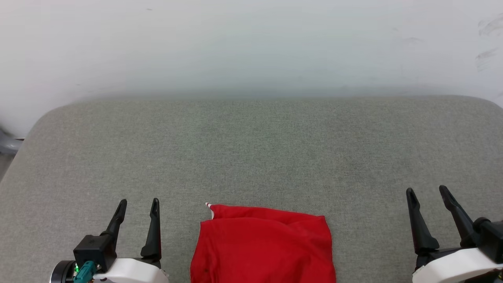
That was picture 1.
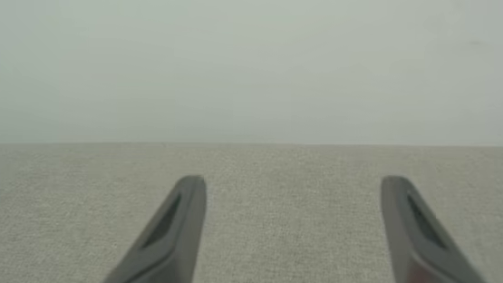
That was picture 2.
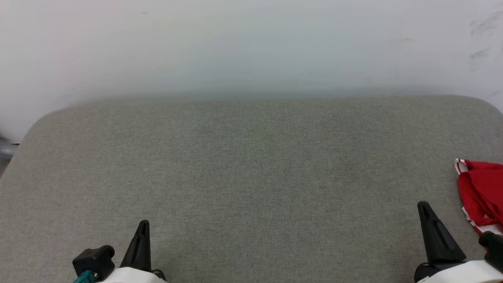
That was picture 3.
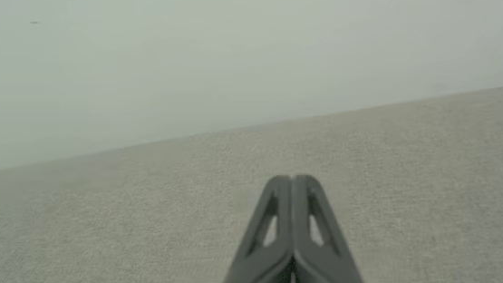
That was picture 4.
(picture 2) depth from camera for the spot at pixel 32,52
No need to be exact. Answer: 73 cm.
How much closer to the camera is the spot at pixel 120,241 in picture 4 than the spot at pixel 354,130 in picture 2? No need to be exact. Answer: 28 cm.
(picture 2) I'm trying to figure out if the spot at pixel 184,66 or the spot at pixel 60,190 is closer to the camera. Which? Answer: The spot at pixel 60,190.
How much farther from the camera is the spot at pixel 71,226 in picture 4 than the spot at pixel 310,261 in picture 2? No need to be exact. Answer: 11 cm.
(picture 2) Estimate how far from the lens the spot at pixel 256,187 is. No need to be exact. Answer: 44 cm.
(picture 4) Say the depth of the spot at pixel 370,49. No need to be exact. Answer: 63 cm.
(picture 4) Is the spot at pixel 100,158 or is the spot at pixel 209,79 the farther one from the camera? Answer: The spot at pixel 209,79.
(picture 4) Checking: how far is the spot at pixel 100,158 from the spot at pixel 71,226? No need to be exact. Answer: 17 cm.
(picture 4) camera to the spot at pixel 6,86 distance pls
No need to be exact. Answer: 80 cm.
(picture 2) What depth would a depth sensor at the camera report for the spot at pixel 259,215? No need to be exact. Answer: 39 cm.
